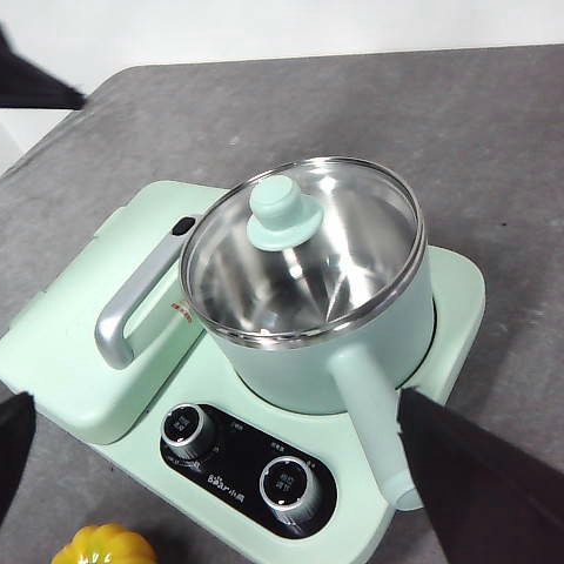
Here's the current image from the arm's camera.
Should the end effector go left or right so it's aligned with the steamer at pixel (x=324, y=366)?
right
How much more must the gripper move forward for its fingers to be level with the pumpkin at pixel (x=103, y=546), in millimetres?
167 millimetres
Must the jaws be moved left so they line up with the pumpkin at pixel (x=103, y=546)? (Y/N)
Y
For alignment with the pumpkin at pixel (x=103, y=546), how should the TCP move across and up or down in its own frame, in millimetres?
left by 77 millimetres / down by 227 millimetres
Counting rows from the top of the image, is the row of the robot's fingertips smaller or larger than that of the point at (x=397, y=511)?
smaller
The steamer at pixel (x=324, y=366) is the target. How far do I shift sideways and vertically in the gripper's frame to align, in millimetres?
right by 62 millimetres / down by 85 millimetres
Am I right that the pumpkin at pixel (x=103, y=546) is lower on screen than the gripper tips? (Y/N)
Y
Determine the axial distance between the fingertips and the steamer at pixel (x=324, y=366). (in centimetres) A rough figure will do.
16 centimetres
